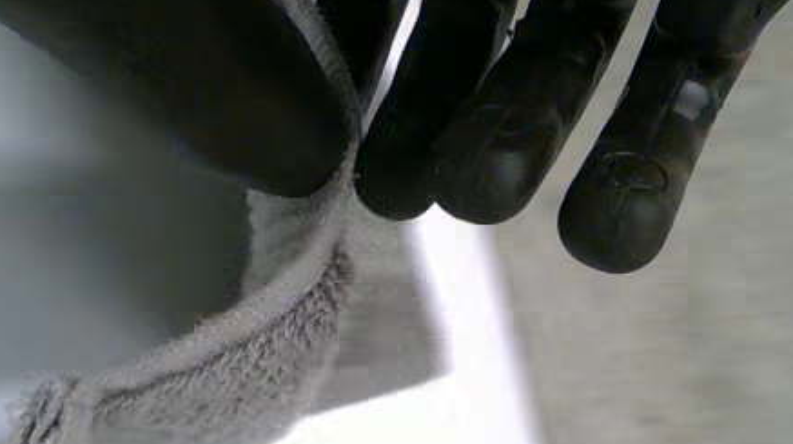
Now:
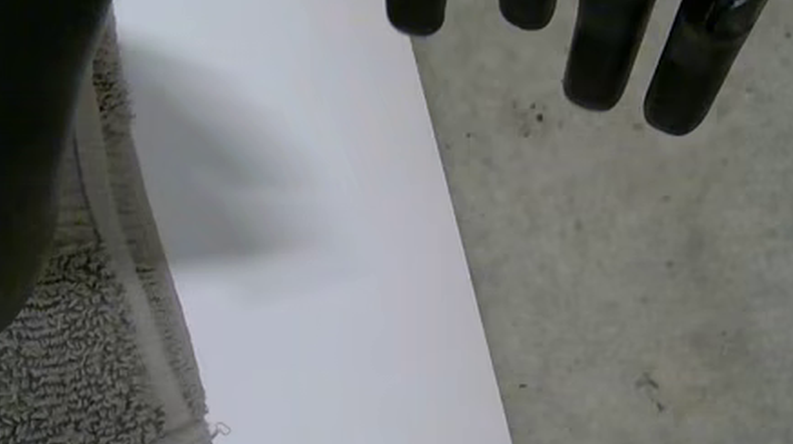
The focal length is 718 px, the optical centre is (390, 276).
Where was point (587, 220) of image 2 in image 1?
[601, 284]
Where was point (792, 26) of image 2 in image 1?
[764, 130]
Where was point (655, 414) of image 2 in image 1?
[663, 442]
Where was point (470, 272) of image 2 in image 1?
[507, 325]
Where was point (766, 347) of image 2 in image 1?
[751, 391]
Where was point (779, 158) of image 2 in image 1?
[757, 236]
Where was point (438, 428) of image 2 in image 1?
out of view
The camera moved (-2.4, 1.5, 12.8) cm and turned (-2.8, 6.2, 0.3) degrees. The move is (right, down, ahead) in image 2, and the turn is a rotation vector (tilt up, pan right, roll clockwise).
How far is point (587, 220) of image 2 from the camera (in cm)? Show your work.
In image 1: (601, 284)
Lens distortion: small
Corrected for the turn = (601, 284) rotated by (2.8, -6.2, -0.3) degrees = (519, 248)
Parallax in x = 519 - 587 = -68 px
Pixels from centre = 519 - 390 = 129 px
Depth = (focal length · move right - pixels from centre · move ahead) / parallax = (718 · (-2.4) - 129 · 12.8) / (-68) = (-1723.2 - 1651.2) / (-68) = -3374.4 / (-68) = 49.6 cm
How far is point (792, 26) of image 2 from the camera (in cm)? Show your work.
In image 1: (764, 130)
Lens distortion: small
Corrected for the turn = (764, 130) rotated by (2.8, -6.2, -0.3) degrees = (673, 99)
Parallax in x = 673 - 792 = -119 px
Pixels from centre = 673 - 390 = 283 px
Depth = (focal length · move right - pixels from centre · move ahead) / parallax = (718 · (-2.4) - 283 · 12.8) / (-119) = (-1723.2 - 3622.4) / (-119) = -5345.6 / (-119) = 44.9 cm
